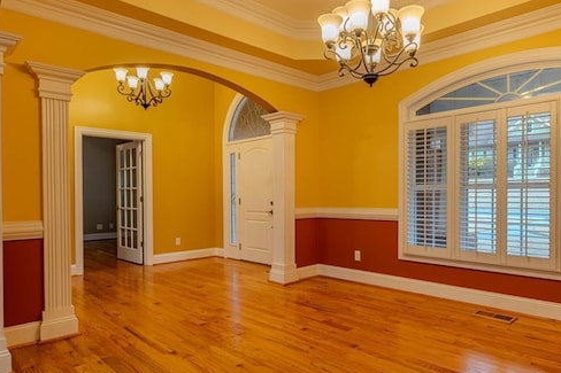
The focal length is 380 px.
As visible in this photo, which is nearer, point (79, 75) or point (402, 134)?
point (79, 75)

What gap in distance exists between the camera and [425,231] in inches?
160

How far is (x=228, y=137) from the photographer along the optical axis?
6780 mm

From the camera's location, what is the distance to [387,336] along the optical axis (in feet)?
9.63

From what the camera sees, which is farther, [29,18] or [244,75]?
[244,75]

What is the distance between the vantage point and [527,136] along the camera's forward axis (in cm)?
331

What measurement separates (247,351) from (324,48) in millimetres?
3326

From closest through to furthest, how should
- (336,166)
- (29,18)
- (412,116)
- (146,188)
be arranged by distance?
(29,18), (412,116), (336,166), (146,188)

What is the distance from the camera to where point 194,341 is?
2974mm

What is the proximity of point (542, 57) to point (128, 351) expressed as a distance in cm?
419

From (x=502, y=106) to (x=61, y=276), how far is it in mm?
4152

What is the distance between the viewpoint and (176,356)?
2713mm

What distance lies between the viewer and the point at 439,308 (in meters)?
3.61

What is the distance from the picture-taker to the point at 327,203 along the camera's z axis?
5175 mm

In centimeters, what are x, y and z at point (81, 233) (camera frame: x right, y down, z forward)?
(-287, 69, 569)

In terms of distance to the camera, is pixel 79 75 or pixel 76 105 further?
pixel 76 105

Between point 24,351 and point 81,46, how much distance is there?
2404mm

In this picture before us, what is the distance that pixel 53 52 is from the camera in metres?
3.15

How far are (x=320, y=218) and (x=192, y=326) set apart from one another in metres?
2.46

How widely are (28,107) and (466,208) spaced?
3.97 meters

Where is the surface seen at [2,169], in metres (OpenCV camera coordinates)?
(-2.02, -0.12, 2.93)

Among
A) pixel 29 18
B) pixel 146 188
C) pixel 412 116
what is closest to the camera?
pixel 29 18

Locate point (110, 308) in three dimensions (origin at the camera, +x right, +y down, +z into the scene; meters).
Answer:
(-1.69, 1.23, 3.91)
